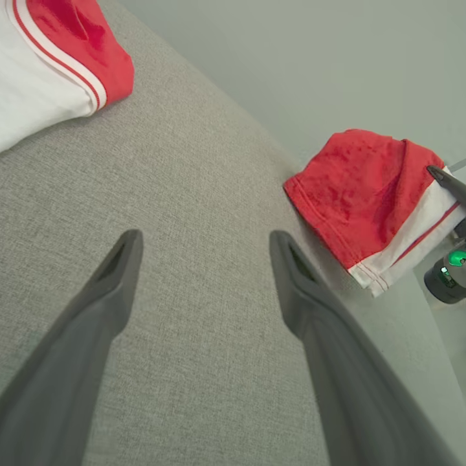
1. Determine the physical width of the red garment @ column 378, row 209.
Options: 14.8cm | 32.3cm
14.8cm
